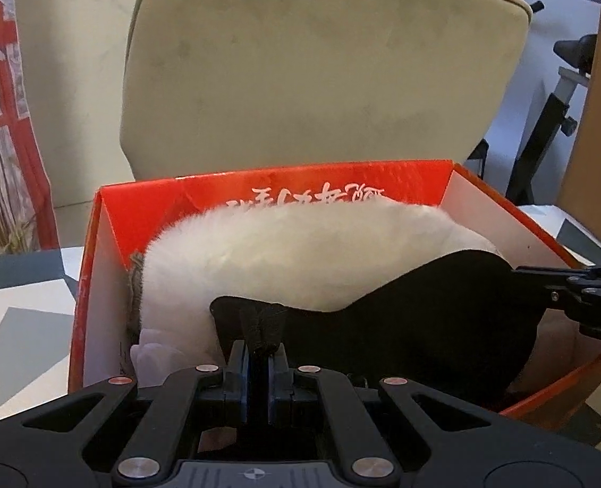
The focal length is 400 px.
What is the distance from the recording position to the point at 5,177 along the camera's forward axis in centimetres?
50.5

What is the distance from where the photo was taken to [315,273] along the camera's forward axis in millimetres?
229

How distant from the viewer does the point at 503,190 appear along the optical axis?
3.587 ft

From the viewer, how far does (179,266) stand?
19.3 cm

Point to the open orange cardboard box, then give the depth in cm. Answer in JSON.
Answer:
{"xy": [87, 270], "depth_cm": 18.4}

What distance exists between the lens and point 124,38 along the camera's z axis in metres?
1.19

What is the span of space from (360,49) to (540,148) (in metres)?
0.92

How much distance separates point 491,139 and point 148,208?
1114 mm

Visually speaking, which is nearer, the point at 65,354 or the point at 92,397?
the point at 92,397

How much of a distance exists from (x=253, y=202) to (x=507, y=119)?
114.3cm

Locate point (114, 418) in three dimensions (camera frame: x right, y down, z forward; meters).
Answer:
(-0.039, 0.038, 0.072)

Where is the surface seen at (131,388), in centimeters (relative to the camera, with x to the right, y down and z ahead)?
(-4.0, 3.5, 8.4)

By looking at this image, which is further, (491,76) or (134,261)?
(491,76)

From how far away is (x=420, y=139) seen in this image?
417 millimetres

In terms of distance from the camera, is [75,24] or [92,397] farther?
[75,24]

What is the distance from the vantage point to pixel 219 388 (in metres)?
0.10

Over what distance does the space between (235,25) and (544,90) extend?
120.3 centimetres

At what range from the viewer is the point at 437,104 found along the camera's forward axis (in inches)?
15.13
